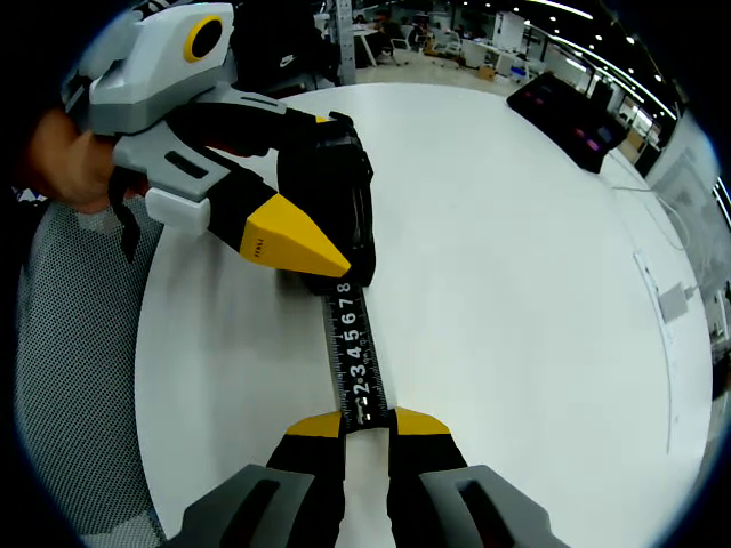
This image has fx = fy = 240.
### I need to know if the case seen at column 332, row 206 is closer than 10 inches to the camera. Reply YES or NO.
YES

### How much farther off is pixel column 399, row 125 than pixel column 418, row 188 in inches? Round it.
2 inches

### Which has the larger distance to the camera, pixel column 504, row 291 or pixel column 380, row 440?
pixel column 504, row 291

### Report the depth value at pixel column 319, row 430. Report lengths in inches. Round it.
3 inches

### what's the real distance the case seen at column 332, row 206 to pixel column 426, row 115
Report lengths in inches. Round it.
10 inches

### What's the camera depth reading for pixel column 371, row 375 in inches? Round it.
5 inches

### What is the depth value of pixel column 426, row 115 in inches? Round it.
10 inches

